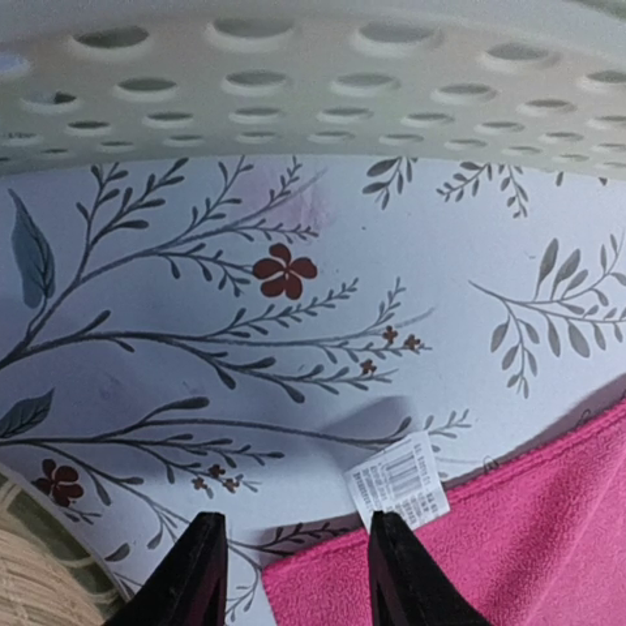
Operator: If this photo were cropped to just its right half, would most of the pink towel at pixel (592, 531) survive the crop?
Robot: yes
Operator: Would taping a card over the left half of the image leave the pink towel at pixel (592, 531) mostly uncovered?
Robot: yes
